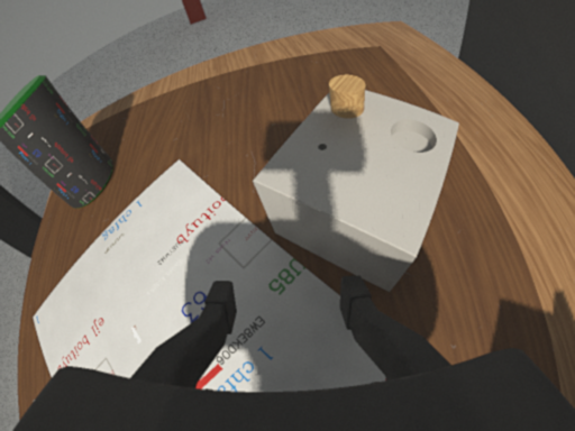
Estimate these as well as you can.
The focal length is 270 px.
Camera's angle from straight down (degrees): 32
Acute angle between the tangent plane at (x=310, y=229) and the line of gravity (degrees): 0
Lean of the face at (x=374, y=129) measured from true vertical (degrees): 90
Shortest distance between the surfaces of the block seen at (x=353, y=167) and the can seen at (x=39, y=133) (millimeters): 176
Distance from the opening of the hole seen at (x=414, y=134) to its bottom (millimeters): 8
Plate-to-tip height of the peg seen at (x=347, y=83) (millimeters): 16
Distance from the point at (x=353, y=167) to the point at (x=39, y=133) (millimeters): 224
